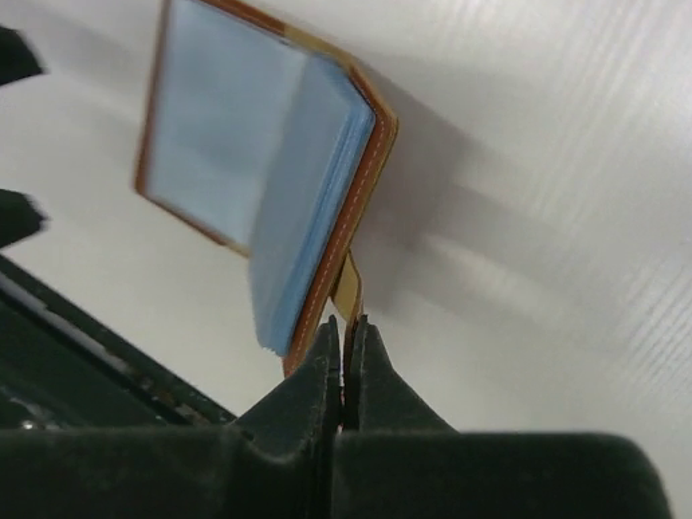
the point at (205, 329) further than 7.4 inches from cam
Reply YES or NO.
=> YES
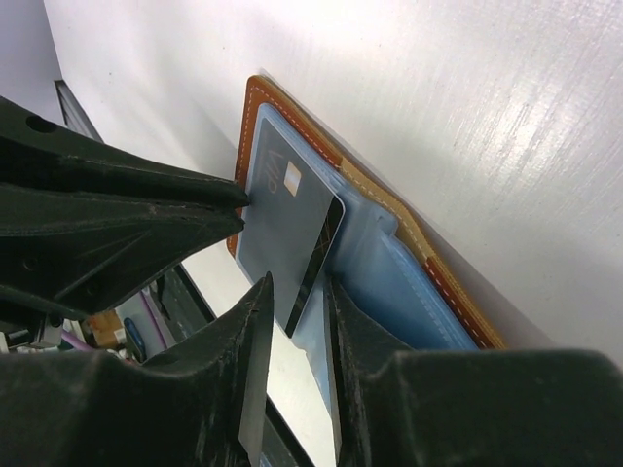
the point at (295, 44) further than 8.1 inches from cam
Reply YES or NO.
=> NO
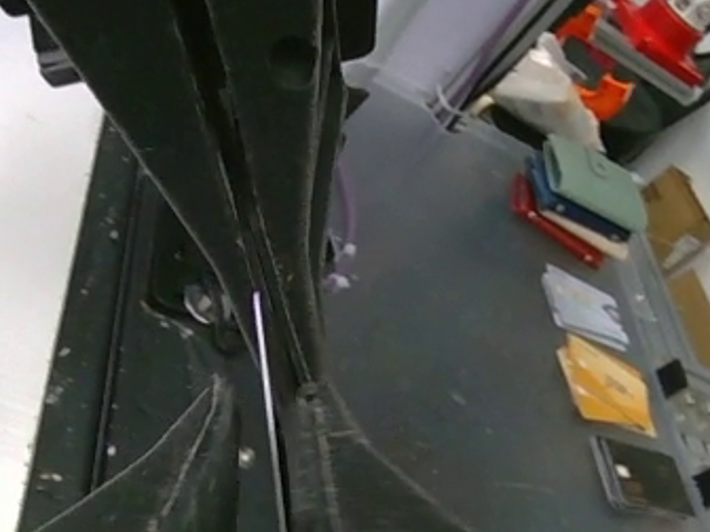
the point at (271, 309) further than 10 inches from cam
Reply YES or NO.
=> NO
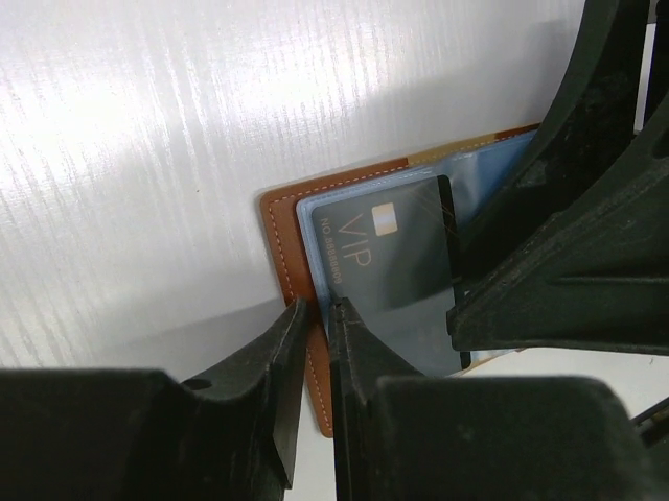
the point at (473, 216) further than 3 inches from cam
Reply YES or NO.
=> YES
